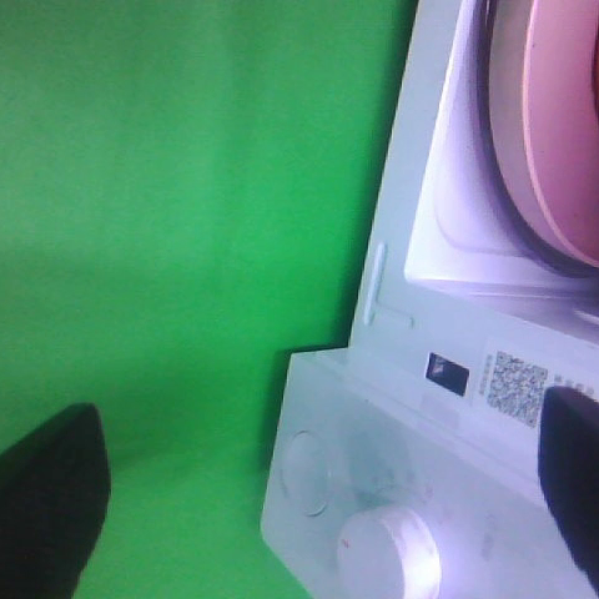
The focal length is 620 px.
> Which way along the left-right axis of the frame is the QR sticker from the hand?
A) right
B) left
A
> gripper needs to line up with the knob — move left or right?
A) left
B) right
B
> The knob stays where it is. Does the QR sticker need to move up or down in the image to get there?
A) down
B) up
A
